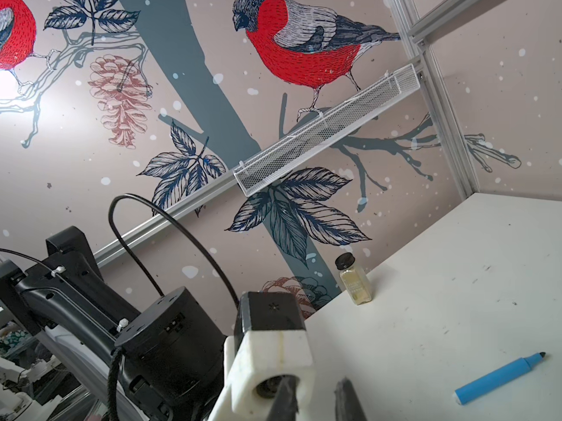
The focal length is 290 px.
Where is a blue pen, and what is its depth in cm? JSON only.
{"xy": [500, 379], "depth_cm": 36.2}
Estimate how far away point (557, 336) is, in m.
0.378
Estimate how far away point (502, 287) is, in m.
0.487
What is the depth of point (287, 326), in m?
0.138
